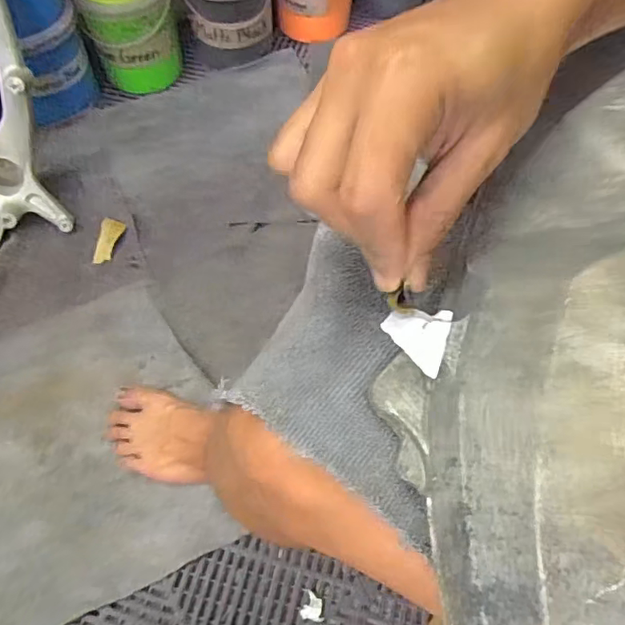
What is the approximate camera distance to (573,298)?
0.189 meters

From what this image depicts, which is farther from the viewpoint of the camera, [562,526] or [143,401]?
[143,401]

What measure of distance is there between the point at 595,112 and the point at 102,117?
2.920 feet

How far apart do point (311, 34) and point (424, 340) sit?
0.981 meters

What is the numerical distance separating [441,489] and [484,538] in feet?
0.085

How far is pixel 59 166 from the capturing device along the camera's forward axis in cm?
88.6

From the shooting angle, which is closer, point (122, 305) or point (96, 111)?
point (122, 305)

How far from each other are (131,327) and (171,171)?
0.284m

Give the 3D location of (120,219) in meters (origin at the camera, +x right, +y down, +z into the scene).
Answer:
(-0.297, -0.144, 0.850)

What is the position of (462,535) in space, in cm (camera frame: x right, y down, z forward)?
(5.1, 7.6, 18.8)

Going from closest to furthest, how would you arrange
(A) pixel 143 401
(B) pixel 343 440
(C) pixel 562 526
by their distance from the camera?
(C) pixel 562 526, (B) pixel 343 440, (A) pixel 143 401

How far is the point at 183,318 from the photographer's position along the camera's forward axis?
78.2cm

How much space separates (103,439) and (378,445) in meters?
0.565

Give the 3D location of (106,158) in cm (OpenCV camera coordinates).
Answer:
(-34.0, -25.5, 90.8)

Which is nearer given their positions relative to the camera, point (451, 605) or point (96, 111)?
point (451, 605)

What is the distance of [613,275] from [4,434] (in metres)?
0.738

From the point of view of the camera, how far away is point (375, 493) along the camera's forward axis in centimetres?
21.7

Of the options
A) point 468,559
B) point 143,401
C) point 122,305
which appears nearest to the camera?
point 468,559

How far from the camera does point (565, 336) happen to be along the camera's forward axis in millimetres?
183

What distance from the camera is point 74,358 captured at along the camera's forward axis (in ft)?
2.460

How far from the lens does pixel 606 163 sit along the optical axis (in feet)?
0.758

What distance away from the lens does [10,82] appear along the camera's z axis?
0.699m

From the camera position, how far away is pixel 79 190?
873mm
